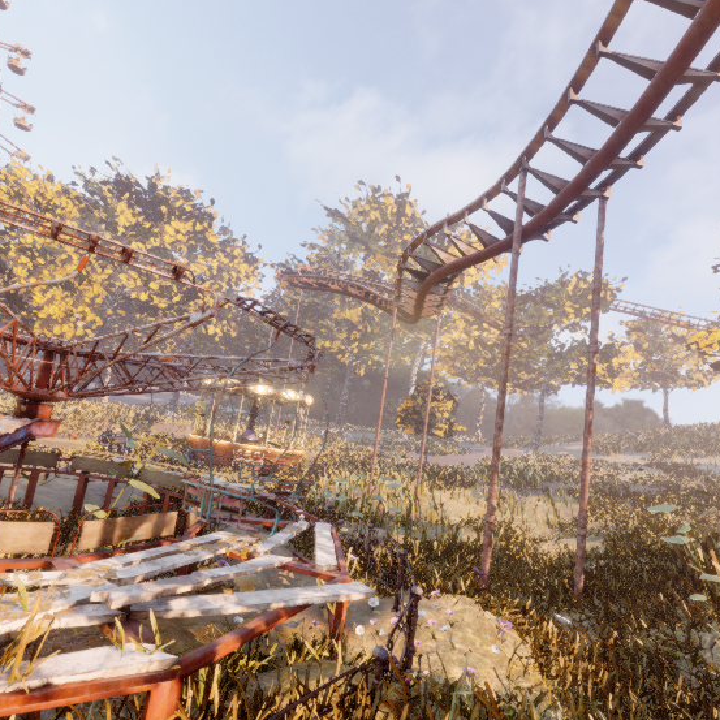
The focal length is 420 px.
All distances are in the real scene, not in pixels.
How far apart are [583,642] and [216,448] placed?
22.0m

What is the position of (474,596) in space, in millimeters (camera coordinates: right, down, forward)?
(2119, 4404, 7762)

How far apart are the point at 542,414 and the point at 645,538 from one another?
37.8 meters

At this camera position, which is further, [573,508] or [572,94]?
[573,508]

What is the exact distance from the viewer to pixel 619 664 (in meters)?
6.36

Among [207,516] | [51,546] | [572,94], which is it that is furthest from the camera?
[572,94]

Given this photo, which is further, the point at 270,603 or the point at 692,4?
the point at 692,4

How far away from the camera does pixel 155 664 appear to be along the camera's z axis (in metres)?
2.93

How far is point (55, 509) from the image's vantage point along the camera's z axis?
10772 mm

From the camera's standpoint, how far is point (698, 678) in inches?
230

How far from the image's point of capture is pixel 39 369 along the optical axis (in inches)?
275

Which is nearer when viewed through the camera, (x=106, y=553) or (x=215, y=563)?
(x=106, y=553)

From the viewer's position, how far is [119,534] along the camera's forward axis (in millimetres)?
5258

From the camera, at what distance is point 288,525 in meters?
7.92

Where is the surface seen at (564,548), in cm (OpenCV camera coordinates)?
(717, 665, 1491)

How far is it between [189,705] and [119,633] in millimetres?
826

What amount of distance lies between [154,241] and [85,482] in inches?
1833

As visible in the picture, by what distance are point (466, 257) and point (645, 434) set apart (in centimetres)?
4964

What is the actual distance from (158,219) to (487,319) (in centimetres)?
4090

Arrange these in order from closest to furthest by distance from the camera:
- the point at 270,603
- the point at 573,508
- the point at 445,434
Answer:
the point at 270,603
the point at 573,508
the point at 445,434

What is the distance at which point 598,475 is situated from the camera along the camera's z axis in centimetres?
3014

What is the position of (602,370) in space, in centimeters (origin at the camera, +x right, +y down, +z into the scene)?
(2404, 103, 4286)

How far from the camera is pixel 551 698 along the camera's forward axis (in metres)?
5.81
